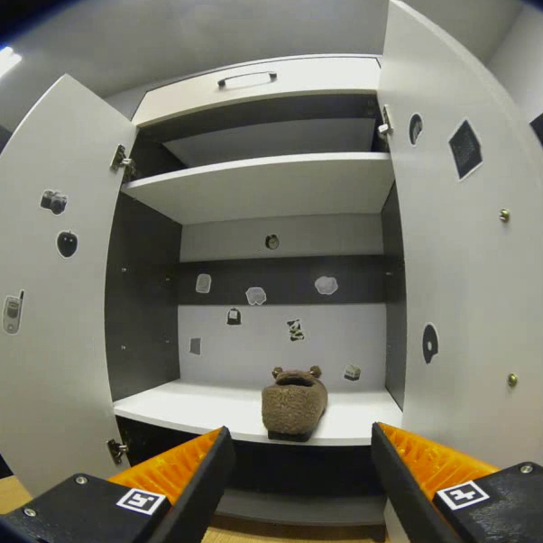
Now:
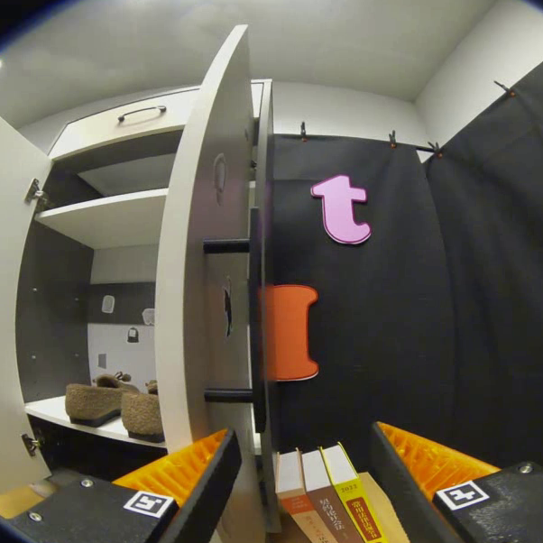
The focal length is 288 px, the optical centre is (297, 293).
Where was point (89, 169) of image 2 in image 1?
[179, 137]
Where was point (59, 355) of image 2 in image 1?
[148, 343]
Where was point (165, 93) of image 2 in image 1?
[268, 59]
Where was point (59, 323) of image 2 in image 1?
[149, 306]
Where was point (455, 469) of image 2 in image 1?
on the gripper
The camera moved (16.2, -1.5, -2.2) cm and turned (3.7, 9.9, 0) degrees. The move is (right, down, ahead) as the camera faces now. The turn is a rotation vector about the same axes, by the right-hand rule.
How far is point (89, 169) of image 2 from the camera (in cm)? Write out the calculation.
Same point in image 1: (179, 137)
Lens distortion: too large to triangulate
Depth by eye ≈ 49.4 cm
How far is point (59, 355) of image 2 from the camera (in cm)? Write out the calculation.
Same point in image 1: (148, 343)
Lens distortion: too large to triangulate
Depth by eye ≈ 49.9 cm
